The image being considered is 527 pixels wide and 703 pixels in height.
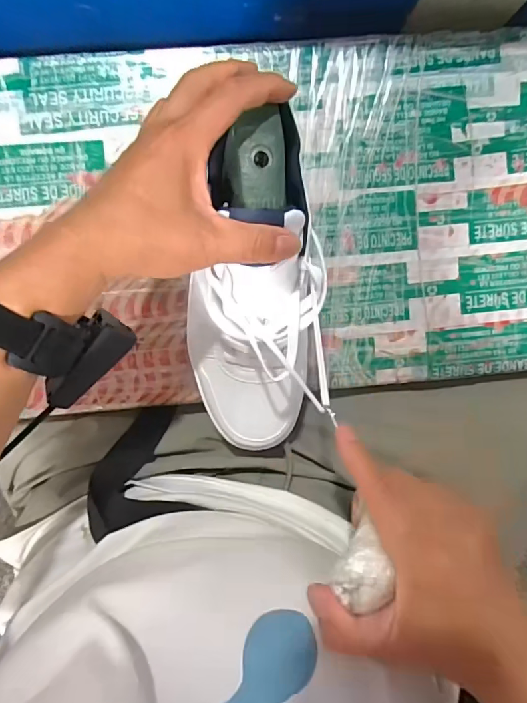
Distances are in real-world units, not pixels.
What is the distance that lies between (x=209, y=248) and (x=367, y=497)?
18.3 centimetres

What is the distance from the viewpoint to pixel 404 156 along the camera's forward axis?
1.416ft

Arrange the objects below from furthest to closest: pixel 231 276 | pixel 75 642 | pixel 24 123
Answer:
pixel 24 123 → pixel 231 276 → pixel 75 642

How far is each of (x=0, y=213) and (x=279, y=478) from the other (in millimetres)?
346

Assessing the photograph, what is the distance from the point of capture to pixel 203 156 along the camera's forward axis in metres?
0.29

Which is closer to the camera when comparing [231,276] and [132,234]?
[132,234]

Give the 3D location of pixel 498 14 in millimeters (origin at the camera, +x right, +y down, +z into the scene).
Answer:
(216, -309, 430)

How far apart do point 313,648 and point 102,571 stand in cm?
16.2

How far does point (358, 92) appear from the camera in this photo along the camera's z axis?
42.4 cm

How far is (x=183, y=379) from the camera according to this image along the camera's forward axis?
1.462ft

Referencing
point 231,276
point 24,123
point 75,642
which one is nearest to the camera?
point 75,642

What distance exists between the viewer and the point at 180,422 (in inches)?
18.19

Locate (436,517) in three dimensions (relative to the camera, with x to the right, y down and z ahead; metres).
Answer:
(0.102, 0.098, 0.276)

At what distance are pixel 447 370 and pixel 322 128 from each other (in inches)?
10.11

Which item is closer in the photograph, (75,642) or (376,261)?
(75,642)

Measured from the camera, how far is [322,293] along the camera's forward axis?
341 mm

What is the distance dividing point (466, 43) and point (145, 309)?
380mm

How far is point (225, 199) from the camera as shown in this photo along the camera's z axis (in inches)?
13.05

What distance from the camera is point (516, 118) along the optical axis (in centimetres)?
43.4

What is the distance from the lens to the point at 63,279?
10.54 inches

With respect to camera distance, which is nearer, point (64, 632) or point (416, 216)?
point (64, 632)

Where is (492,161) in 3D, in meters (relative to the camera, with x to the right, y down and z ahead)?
(0.214, -0.178, 0.438)

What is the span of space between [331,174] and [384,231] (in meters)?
0.07
